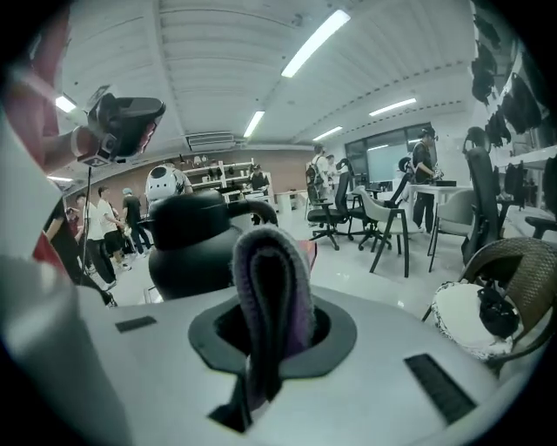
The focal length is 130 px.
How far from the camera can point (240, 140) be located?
154.41 inches

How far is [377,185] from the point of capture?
432.2 centimetres

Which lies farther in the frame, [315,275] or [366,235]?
[366,235]

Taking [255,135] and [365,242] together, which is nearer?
[365,242]

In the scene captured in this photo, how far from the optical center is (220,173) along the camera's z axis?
11.949 ft

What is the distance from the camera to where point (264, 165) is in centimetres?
478.1

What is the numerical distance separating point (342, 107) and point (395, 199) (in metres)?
3.218

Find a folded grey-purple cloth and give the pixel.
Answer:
[271,283]

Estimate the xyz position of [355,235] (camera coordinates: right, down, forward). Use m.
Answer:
(1.269, 0.283, 1.933)

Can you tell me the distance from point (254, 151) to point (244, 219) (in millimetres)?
4242

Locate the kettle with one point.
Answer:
[189,245]

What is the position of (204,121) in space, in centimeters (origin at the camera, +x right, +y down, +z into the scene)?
(-180.4, -241.3, 258.3)

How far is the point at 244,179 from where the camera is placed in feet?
13.544

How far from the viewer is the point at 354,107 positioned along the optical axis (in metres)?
2.455

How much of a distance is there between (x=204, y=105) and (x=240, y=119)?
109.2 centimetres

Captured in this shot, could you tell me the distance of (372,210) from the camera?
1035mm

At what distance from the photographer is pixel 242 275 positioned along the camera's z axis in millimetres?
74

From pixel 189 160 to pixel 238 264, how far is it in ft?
14.844

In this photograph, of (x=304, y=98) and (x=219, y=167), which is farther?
(x=219, y=167)
